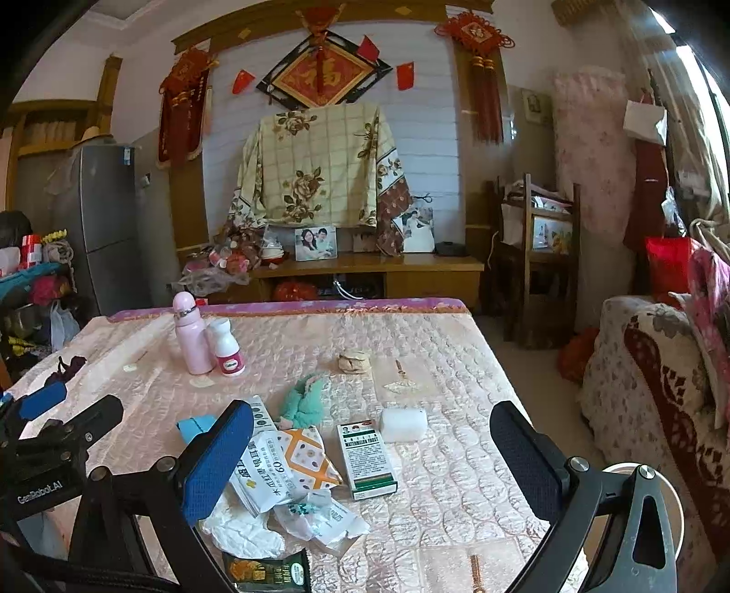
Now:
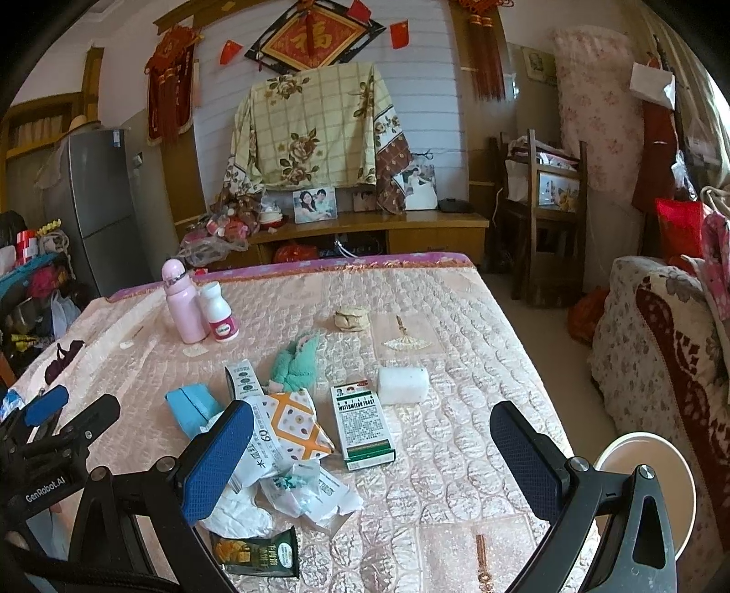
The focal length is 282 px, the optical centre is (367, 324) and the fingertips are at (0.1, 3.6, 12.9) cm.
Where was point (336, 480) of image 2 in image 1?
[344, 508]
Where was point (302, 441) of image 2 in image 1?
[313, 473]
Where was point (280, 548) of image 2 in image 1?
[293, 568]
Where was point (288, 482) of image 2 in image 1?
[303, 508]
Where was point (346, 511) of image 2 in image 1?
[353, 535]
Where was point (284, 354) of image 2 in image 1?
[293, 393]
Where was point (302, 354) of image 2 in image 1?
[311, 394]
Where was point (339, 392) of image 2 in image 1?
[346, 429]
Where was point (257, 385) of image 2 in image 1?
[269, 421]
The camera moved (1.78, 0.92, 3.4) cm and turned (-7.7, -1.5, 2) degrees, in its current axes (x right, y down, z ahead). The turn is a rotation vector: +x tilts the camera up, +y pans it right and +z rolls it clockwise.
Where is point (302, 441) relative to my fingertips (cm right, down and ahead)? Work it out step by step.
Match in image 1: (313, 473)
Lens distortion: large, but it has little effect on this depth
With the camera's turn undone = (313, 473) rotated by (7.7, 1.5, -2) degrees = (328, 428)
Shift in x = 328 − 302 = 26 px
Pixels from centre = 328 − 367 = -39 px
Depth = (focal length × move right − pixels from centre × move ahead) ÷ shift = (282 × 1.78 − (-39) × 3.4) ÷ 26 = (501.96 − (-132.6)) ÷ 26 = 634.56 ÷ 26 = 24.4 cm
Right of the camera ≈ -6.1 cm
Down from the camera ≈ 11.0 cm
Offset = (right, down, depth) − fingertips = (-6.1, 11.0, 24.4) − (0.1, 3.6, 12.9) = (-6.2, 7.4, 11.5) cm
Would the fingertips close on that exact spot? no
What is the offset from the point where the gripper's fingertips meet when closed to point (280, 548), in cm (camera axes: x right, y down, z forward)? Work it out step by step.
Match in image 1: (293, 568)
Lens distortion: too large to triangulate
Depth by eye ≈ 16.9 cm
Right of the camera ≈ -7.1 cm
Down from the camera ≈ 18.4 cm
Offset = (right, down, depth) − fingertips = (-7.1, 18.4, 16.9) − (0.1, 3.6, 12.9) = (-7.2, 14.8, 4.0) cm
Would the fingertips close on that exact spot? no
